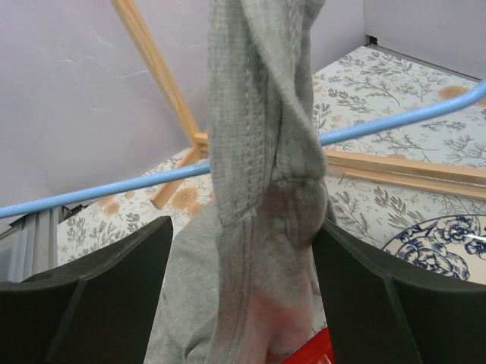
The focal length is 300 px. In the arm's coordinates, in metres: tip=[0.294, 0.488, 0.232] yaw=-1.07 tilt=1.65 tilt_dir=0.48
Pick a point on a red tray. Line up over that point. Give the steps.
Red tray: at (316, 352)
Where the gripper would land: (303, 347)
Gap right in the image: about 0.018 m
Gap up in the image: about -0.026 m
Image right, in the arm's axes = (cos(yaw), sin(yaw)) = (cos(-1.07), sin(-1.07)) = (0.480, -0.877)
Image up, in the arm's axes = (-sin(yaw), cos(yaw)) = (0.877, 0.480)
Move = gap right * image right + gap up * image up = 0.018 * (0.480, -0.877) + (-0.026) * (0.877, 0.480) = (-0.014, -0.028) m
Target = tip + move = (0.294, 0.488) + (-0.014, -0.028) = (0.280, 0.460) m
Length of the move = sqrt((-0.014)^2 + (-0.028)^2) = 0.031 m
Lined up to begin with (within 0.02 m)? 0.031 >= 0.02, so no
